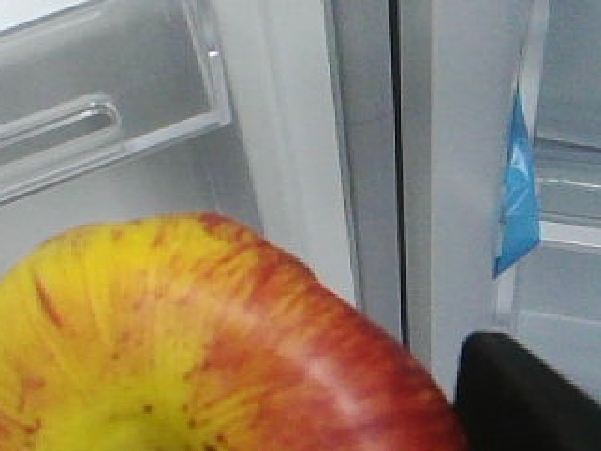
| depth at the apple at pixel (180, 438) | 3.8 in |
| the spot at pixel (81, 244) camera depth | 4.0 in |
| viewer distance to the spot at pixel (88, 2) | 9.0 in |
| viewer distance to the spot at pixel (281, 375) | 3.8 in |
